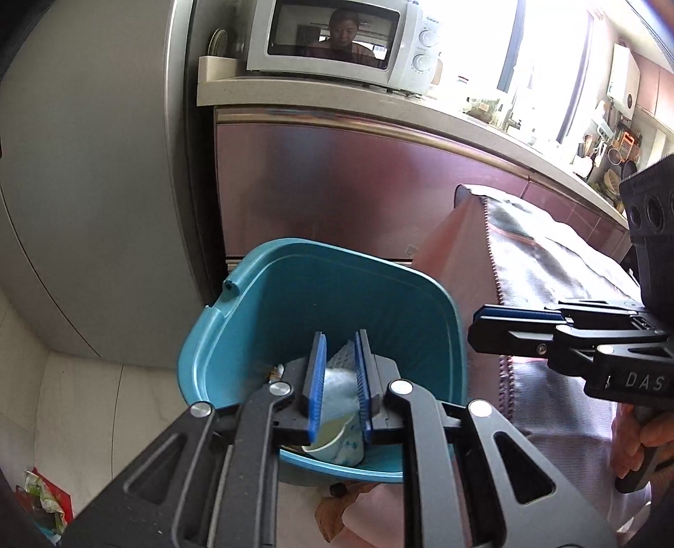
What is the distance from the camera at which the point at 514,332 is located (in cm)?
10.4

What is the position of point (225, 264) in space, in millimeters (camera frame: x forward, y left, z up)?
(578, 272, 19)

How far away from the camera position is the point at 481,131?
40.9cm

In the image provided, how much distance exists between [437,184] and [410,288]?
338 millimetres

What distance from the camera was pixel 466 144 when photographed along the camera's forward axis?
0.431 meters

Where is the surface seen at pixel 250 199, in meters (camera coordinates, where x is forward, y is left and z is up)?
(0.452, 0.166, 0.135)

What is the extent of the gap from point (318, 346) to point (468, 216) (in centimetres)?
26.1

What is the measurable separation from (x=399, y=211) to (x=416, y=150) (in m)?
0.139

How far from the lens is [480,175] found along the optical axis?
0.486m

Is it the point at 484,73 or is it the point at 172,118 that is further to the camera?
the point at 484,73

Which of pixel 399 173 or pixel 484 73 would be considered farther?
pixel 484 73

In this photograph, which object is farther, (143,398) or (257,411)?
(143,398)

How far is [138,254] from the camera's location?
14.53 inches

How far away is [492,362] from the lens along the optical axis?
14.4 cm

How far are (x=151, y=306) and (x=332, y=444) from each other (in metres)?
0.484

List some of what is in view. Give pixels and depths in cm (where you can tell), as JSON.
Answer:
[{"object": "microwave", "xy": [341, 38]}, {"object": "maroon cabinet", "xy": [358, 181], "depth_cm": 46.4}, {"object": "silver fridge", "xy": [84, 189]}, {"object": "white paper cup", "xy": [337, 442], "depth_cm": 22.2}, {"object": "teal trash bin", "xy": [294, 287], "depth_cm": 26.4}]

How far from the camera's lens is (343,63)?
0.441 m

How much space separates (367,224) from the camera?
542 mm
